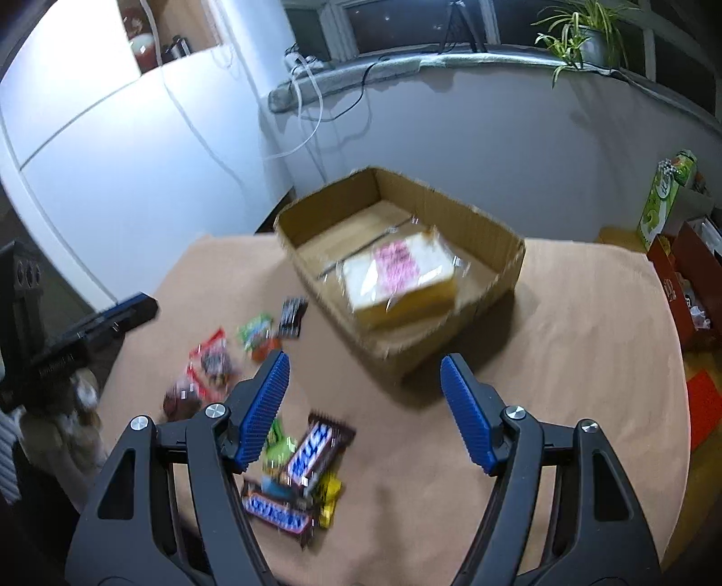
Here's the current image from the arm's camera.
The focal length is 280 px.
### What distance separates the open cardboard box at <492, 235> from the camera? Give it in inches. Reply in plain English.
Roughly 9.9 inches from the viewpoint.

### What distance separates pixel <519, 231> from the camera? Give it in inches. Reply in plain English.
Roughly 27.7 inches from the viewpoint.

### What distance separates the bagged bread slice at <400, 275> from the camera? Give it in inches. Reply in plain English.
Roughly 9.9 inches from the viewpoint.

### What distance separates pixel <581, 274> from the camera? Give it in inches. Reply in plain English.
Roughly 9.6 inches from the viewpoint.

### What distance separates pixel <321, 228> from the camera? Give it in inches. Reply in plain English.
Roughly 15.4 inches from the viewpoint.

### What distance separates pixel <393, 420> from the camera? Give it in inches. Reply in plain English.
Roughly 8.3 inches from the viewpoint.

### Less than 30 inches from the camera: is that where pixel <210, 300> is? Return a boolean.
true

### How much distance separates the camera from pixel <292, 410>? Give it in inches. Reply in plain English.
It's roughly 9.3 inches from the lens.

